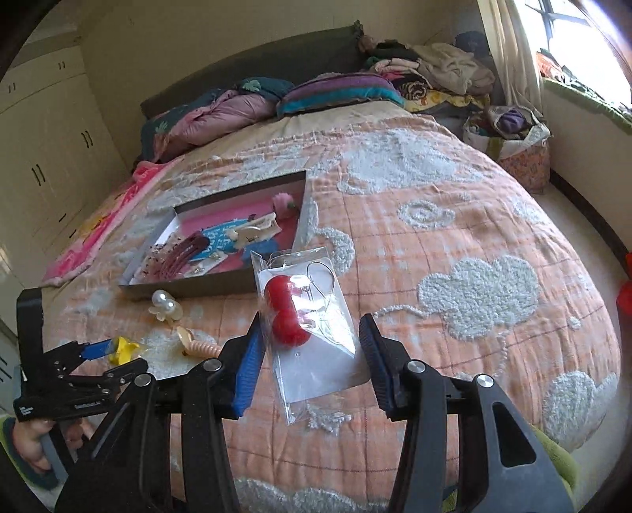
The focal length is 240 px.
Pixel (410, 93) further away than pixel (392, 425)?
yep
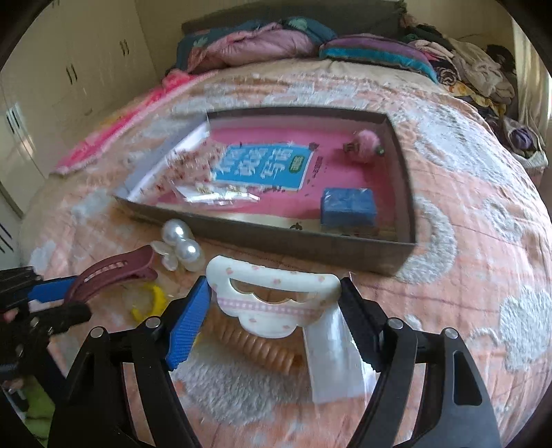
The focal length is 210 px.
Pixel (330, 126) further away than pixel (430, 316)?
yep
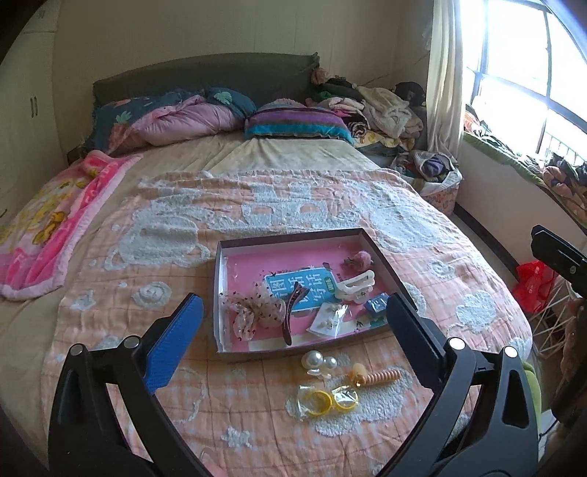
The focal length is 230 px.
Pixel (303, 341) further away than pixel (351, 110)?
nope
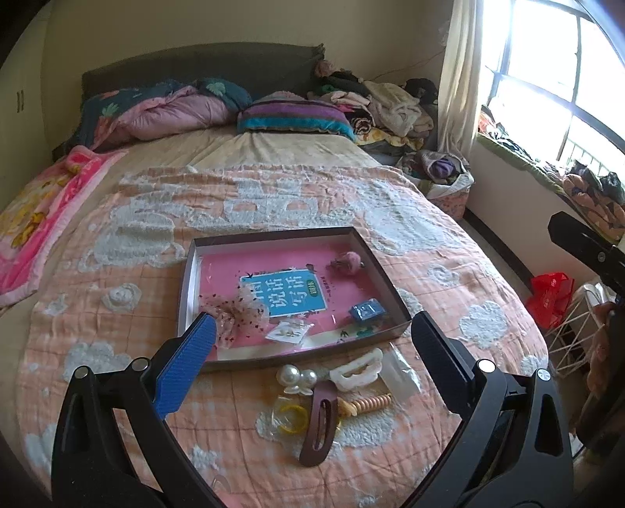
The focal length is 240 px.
Pixel (491, 121) further away than pixel (122, 218)?
yep
